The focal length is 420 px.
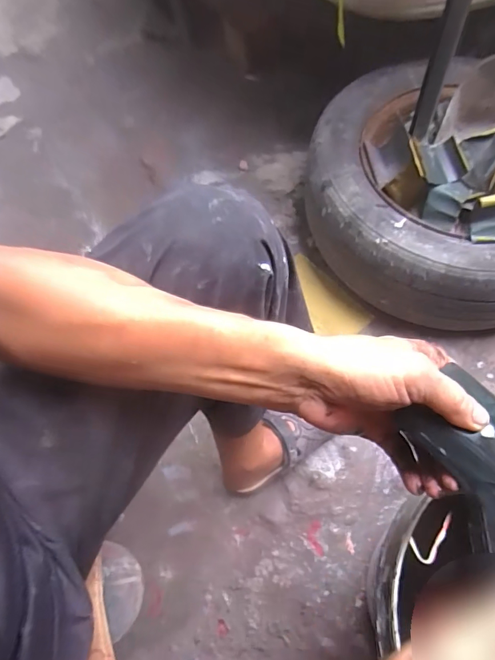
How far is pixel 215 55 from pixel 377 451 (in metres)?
1.147

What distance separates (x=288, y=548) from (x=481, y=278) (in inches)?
21.35

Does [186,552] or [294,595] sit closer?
[294,595]

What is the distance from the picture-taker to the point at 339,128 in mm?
821

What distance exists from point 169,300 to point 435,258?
51.1cm

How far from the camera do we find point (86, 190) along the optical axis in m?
1.095

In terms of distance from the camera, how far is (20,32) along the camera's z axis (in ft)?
4.825

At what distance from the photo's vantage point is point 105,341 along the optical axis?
300mm

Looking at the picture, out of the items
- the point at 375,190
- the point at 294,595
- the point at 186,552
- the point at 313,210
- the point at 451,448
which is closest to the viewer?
the point at 451,448

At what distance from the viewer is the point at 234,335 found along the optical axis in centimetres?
27.8

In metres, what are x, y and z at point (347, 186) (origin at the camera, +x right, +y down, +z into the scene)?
(0.182, -0.244, 0.754)

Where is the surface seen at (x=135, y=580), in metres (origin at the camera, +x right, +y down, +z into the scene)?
(-0.172, 0.395, 0.637)

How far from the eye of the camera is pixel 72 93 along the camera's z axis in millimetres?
1281

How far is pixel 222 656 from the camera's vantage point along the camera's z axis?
591 mm

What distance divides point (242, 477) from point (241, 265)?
37.6cm

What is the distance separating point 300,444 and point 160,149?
2.637 feet

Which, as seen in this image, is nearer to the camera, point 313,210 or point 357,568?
point 357,568

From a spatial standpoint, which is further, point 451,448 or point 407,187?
point 407,187

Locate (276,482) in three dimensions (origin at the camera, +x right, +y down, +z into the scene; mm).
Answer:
(53, 265, 685)

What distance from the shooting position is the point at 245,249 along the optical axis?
34.4 cm

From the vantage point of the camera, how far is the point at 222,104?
53.39 inches

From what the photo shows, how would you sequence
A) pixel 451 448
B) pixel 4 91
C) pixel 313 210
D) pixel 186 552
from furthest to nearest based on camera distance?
1. pixel 4 91
2. pixel 313 210
3. pixel 186 552
4. pixel 451 448

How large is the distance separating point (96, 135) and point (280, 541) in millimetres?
1059
